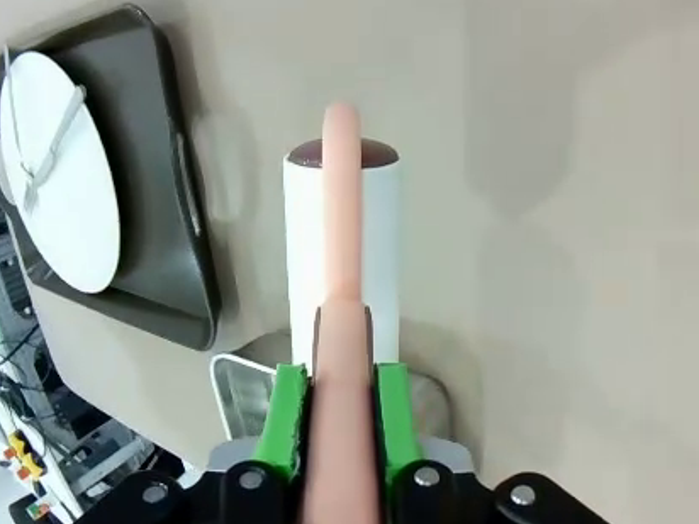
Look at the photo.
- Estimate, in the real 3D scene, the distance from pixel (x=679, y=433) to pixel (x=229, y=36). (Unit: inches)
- 14.7 in
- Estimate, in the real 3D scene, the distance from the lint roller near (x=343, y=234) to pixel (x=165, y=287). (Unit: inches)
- 16.6 in
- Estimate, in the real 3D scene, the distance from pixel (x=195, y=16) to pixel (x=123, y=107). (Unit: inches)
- 5.3 in
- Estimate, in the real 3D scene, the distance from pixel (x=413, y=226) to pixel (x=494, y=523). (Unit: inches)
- 10.6 in
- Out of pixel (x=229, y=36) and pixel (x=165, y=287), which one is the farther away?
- pixel (x=165, y=287)
